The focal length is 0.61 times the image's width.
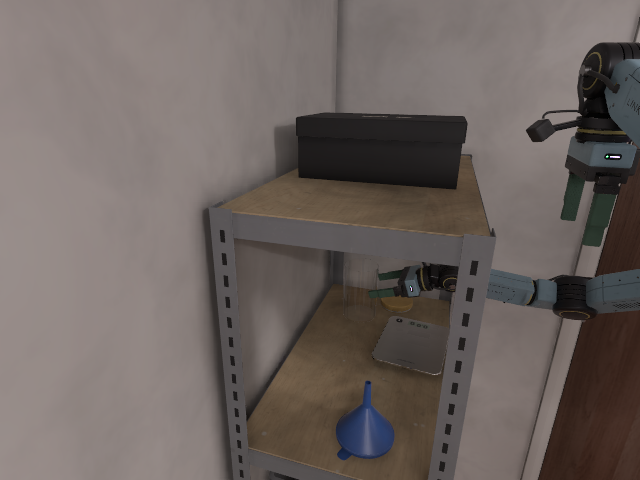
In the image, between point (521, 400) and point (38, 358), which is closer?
point (38, 358)

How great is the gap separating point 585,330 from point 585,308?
1.230ft

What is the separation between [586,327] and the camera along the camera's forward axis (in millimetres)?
1237

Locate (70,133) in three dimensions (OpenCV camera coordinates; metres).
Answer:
(-0.238, -0.102, 0.380)

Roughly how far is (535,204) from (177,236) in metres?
1.028

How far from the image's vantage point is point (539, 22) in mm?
1014

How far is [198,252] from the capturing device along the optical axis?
610 mm

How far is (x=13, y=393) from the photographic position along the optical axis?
0.356m

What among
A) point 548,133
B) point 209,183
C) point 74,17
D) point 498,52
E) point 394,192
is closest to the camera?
point 74,17

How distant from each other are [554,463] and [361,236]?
1.437 m

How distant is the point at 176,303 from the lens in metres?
0.571

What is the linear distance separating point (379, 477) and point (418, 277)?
0.517m

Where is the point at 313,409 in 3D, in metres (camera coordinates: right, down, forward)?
(-0.014, 0.360, 0.845)

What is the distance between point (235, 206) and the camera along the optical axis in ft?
2.014

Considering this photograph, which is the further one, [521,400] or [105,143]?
[521,400]

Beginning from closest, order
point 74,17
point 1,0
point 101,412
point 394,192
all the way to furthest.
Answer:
point 1,0
point 74,17
point 101,412
point 394,192

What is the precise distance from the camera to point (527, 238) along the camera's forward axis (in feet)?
3.925

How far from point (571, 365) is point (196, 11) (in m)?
1.431

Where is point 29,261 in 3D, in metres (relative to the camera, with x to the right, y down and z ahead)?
(-0.260, 0.019, 0.356)

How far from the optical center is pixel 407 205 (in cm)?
63.0

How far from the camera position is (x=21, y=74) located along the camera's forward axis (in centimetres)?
33.1

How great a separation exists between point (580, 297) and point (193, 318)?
2.921 ft

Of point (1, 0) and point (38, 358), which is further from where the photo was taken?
point (38, 358)
